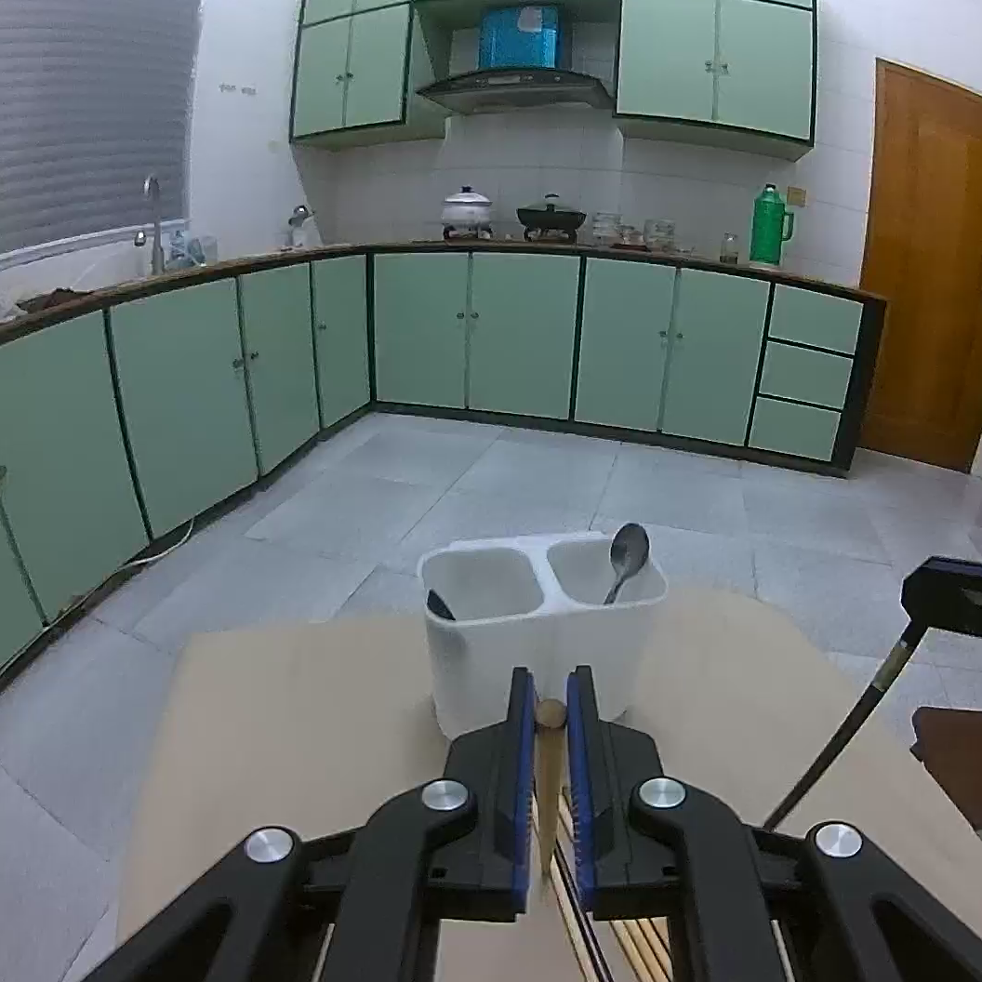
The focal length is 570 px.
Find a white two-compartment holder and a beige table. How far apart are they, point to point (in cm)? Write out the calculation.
White two-compartment holder: at (540, 648), depth ≈ 33.4 cm
Beige table: at (289, 741), depth ≈ 35.6 cm
Gap in the image plane ≈ 19.5 cm
Depth gap = 35.6 - 33.4 = 2.2 cm
Straight-line distance = sqrt(gap in the image plane^2 + depth gap^2) = sqrt(19.5^2 + 2.2^2) = 19.6 cm
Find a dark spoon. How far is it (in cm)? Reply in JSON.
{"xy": [440, 603], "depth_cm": 31.8}
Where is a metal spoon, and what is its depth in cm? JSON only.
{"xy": [629, 555], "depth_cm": 38.2}
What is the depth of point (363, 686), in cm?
41.0
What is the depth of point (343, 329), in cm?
213.7
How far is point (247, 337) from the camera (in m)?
1.57
